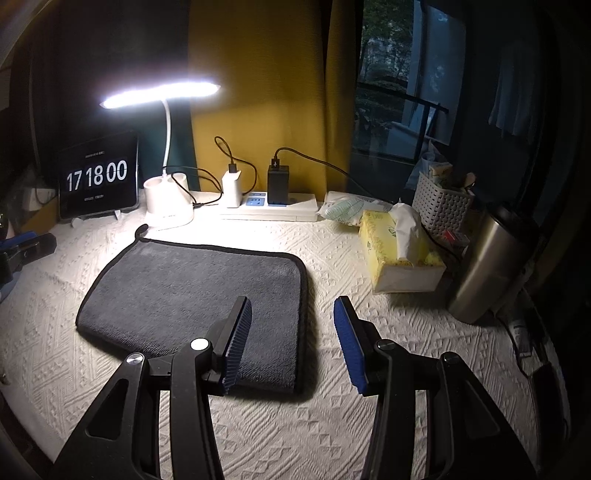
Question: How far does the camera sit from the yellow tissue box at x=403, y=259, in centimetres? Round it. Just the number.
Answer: 23

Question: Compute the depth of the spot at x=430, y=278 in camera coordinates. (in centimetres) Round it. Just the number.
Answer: 25

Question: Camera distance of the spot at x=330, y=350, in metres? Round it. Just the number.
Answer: 0.22

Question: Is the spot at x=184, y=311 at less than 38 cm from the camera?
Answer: Yes

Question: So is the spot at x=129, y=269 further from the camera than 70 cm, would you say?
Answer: No

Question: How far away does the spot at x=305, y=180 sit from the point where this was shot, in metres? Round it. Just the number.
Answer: 0.45

